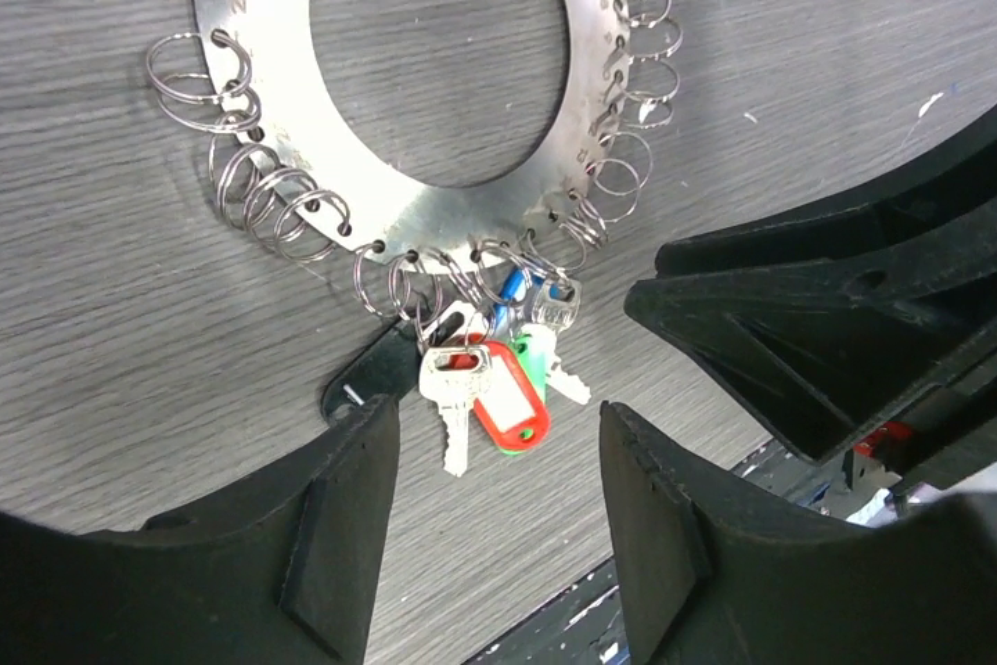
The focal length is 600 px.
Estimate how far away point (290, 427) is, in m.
0.18
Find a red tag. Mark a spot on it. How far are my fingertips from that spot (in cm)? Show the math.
Where the fingertips would meet: pixel (496, 408), depth ≈ 14.9 cm
Red tag: pixel (508, 409), depth ≈ 21.6 cm
Ahead = object depth - fingertip depth = 21.6 - 14.9 = 6.7 cm
Right of the fingertips ≈ 0.3 cm
Down from the fingertips ≈ 0.8 cm
Total distance = √(ahead² + right² + down²) = √(6.7² + 0.3² + 0.8²) = 6.8 cm
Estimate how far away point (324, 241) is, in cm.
17.4
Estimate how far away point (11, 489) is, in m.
0.14
